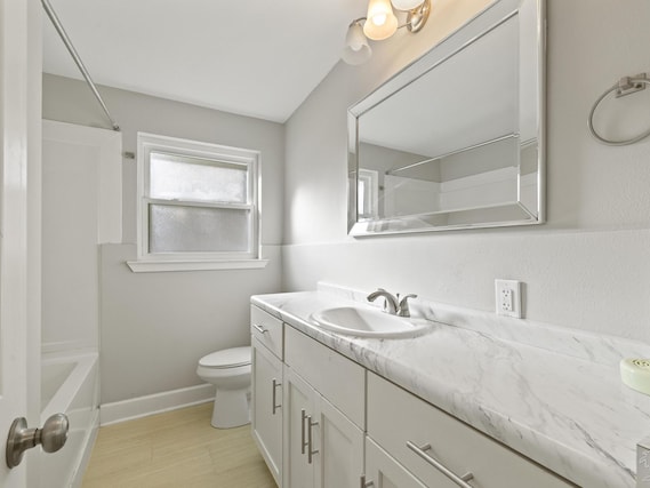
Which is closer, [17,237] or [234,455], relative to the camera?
[17,237]

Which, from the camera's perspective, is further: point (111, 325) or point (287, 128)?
point (287, 128)

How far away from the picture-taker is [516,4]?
35.3 inches

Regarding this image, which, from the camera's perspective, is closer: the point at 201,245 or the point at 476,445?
the point at 476,445

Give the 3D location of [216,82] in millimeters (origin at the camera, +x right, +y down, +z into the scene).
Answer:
(-754, -1131, 2126)

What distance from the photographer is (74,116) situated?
1.99 metres

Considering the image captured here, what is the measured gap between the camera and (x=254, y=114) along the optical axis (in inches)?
102

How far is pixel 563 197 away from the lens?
0.80 m

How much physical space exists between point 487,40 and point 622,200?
69 centimetres

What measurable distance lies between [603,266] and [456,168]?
582mm

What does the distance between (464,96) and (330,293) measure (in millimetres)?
1272

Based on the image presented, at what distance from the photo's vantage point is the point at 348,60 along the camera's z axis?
1.48 meters

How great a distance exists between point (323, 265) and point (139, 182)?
1487 mm

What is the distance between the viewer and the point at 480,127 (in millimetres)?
1051

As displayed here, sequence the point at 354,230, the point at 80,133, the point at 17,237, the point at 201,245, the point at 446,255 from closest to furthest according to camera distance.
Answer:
the point at 17,237 → the point at 446,255 → the point at 354,230 → the point at 80,133 → the point at 201,245

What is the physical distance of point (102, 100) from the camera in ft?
6.71

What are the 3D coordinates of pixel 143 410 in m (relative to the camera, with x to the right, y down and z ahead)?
(-1.29, 1.19, 2.19)

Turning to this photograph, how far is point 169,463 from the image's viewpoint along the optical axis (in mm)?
1710

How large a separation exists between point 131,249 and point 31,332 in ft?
5.87

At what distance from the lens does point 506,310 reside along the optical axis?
92 cm

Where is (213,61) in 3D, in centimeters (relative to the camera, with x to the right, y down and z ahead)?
(-70, -115, 191)

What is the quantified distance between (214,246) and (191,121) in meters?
1.00

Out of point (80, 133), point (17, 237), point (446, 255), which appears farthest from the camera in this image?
point (80, 133)
